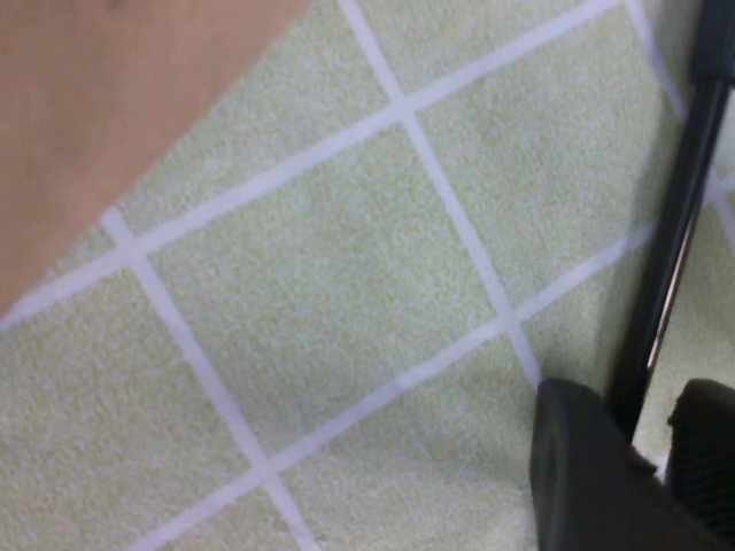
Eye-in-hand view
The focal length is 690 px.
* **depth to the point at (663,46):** 126 mm
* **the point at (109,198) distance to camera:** 101 mm
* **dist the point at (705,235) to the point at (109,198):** 104 mm
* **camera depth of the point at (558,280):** 122 mm
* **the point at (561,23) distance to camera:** 120 mm
